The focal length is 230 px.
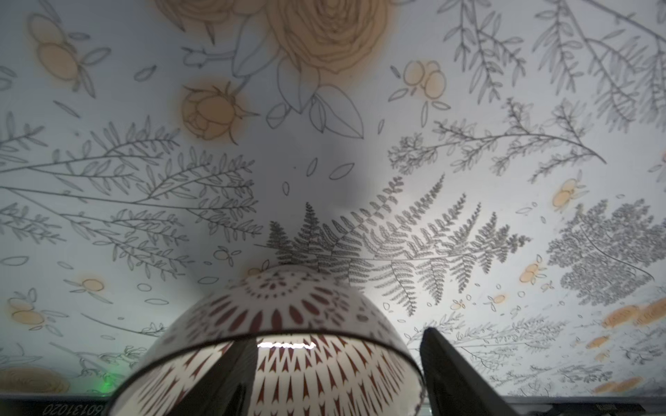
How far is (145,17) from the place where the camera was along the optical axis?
0.072 metres

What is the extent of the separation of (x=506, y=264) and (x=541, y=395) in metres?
0.263

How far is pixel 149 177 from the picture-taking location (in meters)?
0.096

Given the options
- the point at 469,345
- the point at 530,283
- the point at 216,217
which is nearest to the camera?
the point at 216,217

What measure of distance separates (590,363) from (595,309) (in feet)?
0.376

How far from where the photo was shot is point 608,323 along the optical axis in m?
0.217

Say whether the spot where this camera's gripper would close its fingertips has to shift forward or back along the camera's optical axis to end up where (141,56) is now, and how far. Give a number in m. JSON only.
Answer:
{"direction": "back", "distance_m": 0.018}

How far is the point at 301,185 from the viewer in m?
0.107

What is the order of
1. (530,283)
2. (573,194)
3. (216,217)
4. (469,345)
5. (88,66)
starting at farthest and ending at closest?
(469,345), (530,283), (573,194), (216,217), (88,66)

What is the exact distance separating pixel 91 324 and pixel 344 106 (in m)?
0.175

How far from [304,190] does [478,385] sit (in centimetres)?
8.7

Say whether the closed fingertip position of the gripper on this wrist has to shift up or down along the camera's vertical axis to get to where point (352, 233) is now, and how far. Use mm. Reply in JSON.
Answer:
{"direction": "up", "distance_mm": 37}

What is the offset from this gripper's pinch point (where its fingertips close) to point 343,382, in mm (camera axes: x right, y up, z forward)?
(4, -49, 47)

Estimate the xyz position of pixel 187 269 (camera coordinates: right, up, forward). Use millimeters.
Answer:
(-77, -31, 121)

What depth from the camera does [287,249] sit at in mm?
123

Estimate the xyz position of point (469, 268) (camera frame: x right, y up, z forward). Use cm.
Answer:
(8.6, -3.7, 15.2)

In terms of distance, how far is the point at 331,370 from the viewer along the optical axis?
5.78 inches

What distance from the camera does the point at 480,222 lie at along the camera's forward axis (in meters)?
0.133

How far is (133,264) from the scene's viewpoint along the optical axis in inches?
4.53

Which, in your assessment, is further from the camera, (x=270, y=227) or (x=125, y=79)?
(x=270, y=227)

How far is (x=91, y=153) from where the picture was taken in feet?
0.292

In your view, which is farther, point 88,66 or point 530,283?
point 530,283

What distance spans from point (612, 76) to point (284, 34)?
140 millimetres

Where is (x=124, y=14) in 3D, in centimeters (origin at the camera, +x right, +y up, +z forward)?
(-6.5, 5.5, 7.1)

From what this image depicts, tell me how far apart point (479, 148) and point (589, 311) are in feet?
0.677

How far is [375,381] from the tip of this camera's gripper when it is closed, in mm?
60

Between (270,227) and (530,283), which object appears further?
(530,283)
